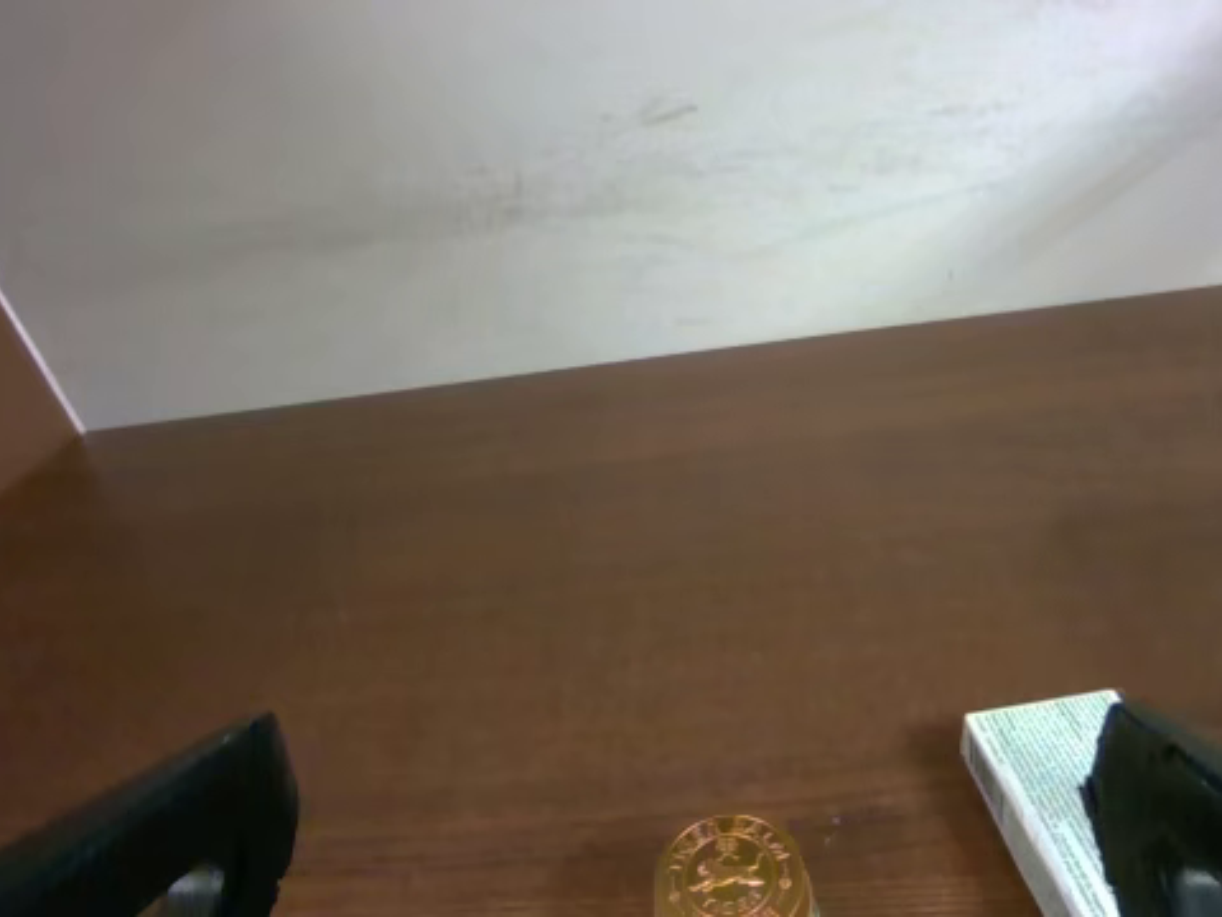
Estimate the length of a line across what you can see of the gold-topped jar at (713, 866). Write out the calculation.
Physical size: about 3.7 cm
Edges: (658, 866), (803, 866)
Size in pixels = 803 - 658 = 145 px
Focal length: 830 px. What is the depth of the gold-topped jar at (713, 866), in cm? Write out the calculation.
Depth = focal length * physical size / size in pixels = 830 * 3.7 / 145 = 21.2 cm
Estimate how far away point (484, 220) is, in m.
0.576
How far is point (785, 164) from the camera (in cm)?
55.3
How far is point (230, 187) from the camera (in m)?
0.568
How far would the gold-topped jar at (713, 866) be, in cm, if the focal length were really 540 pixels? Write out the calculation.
Depth = focal length * physical size / size in pixels = 540 * 3.7 / 145 = 13.8 cm
